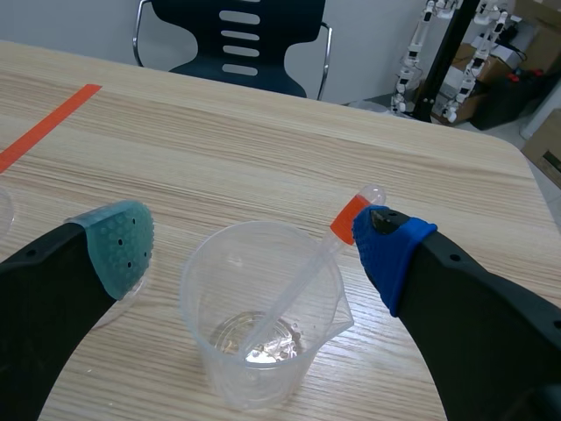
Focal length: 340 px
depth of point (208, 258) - 7.0 inches
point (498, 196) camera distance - 14.2 inches
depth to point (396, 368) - 9.1 inches
